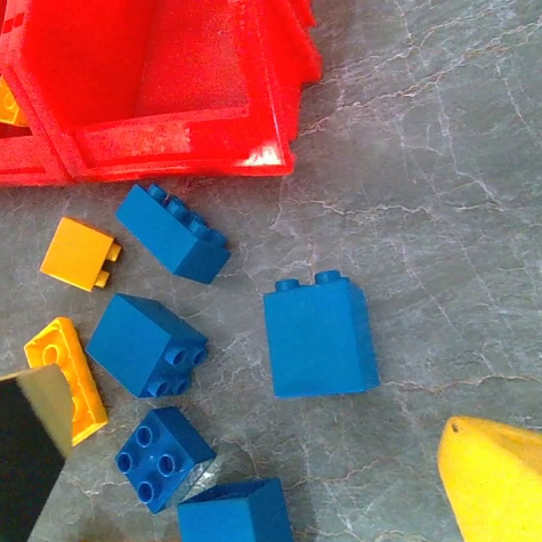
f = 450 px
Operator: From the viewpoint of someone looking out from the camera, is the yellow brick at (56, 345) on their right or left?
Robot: left
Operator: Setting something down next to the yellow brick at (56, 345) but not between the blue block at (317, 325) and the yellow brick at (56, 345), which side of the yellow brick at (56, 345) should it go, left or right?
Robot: left
